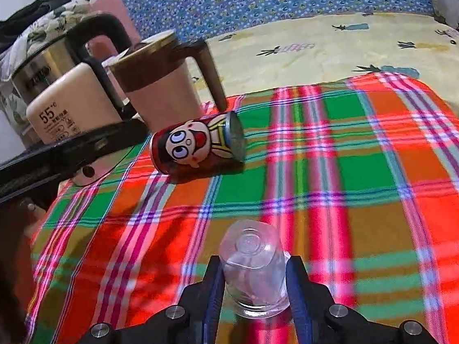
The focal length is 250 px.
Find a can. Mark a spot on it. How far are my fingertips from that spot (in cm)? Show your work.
Where the fingertips would meet: pixel (253, 271), depth ~ 12.9 cm
Can: pixel (208, 145), depth ~ 21.7 cm
Forward = object depth - fingertip depth = 21.7 - 12.9 = 8.8 cm
Right of the fingertips ~ -3.9 cm
Down from the fingertips ~ -8.7 cm
Distance = sqrt(forward**2 + right**2 + down**2) = sqrt(8.8**2 + (-3.9)**2 + (-8.7)**2) = 13.0 cm
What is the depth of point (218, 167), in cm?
23.9
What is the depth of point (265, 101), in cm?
31.2
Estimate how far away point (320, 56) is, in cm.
61.2
